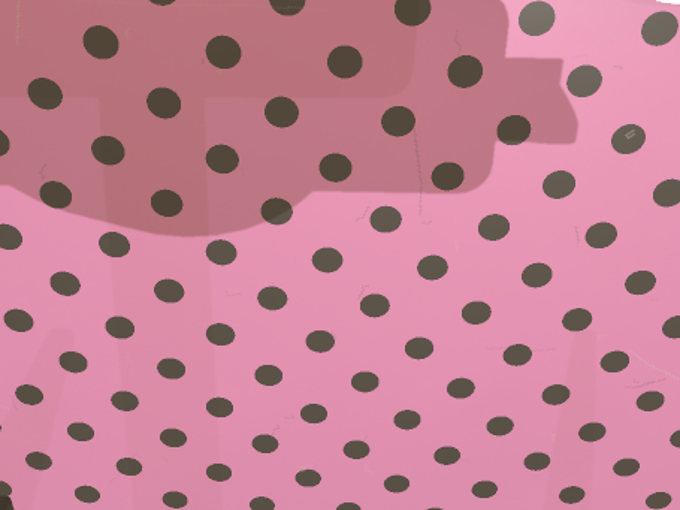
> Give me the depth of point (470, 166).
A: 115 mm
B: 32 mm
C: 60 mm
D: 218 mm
D
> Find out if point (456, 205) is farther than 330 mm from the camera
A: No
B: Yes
A
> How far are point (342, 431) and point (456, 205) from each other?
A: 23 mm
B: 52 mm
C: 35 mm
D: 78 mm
D
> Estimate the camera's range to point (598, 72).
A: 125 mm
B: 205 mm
B
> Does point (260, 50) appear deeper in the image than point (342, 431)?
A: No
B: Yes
A
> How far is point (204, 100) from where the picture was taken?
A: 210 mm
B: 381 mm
A
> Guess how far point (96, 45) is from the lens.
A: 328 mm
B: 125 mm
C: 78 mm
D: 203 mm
D
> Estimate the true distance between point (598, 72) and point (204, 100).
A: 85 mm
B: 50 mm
A
